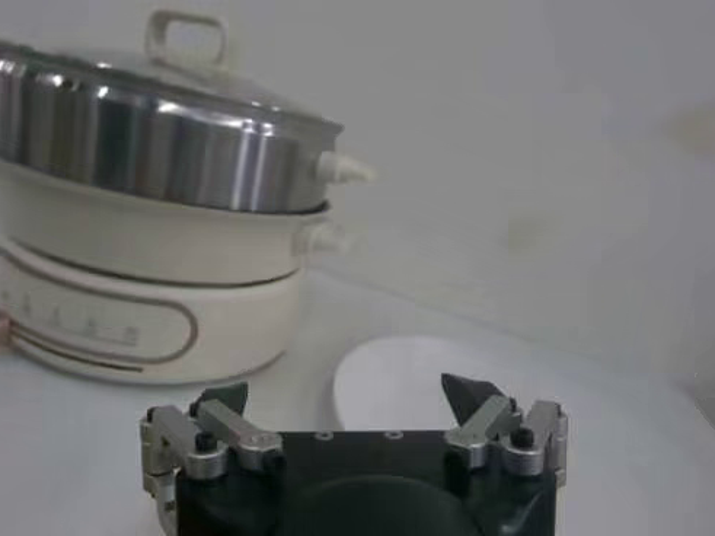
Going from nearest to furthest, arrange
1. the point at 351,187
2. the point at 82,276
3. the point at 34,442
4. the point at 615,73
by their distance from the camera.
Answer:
1. the point at 34,442
2. the point at 82,276
3. the point at 615,73
4. the point at 351,187

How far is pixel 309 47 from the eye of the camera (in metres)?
0.723

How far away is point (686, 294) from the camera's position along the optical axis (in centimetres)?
65.5

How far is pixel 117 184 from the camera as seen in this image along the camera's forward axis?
0.300 metres

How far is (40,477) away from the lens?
259mm

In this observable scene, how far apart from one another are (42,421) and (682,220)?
72.6cm

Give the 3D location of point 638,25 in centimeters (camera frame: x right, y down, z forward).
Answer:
(34.1, -29.5, 60.9)

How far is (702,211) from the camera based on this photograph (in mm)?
631

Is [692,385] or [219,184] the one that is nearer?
[219,184]

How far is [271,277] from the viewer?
394 mm

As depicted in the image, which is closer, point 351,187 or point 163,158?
point 163,158

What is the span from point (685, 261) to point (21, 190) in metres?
0.737

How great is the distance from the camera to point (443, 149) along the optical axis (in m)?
0.695

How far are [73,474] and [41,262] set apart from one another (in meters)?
0.150

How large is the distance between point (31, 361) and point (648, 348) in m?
0.732

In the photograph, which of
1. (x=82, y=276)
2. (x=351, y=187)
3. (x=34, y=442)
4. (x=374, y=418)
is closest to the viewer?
(x=34, y=442)

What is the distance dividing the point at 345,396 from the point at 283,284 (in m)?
0.108

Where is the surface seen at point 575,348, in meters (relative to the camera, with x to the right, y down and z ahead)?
(0.311, 0.116, 0.703)

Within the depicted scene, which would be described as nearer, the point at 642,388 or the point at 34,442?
the point at 34,442

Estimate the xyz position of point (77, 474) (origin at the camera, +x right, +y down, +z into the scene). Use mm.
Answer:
(-165, 122, 268)

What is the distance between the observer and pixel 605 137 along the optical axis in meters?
0.641

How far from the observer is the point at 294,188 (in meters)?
0.374

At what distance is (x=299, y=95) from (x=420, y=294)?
35.8 centimetres
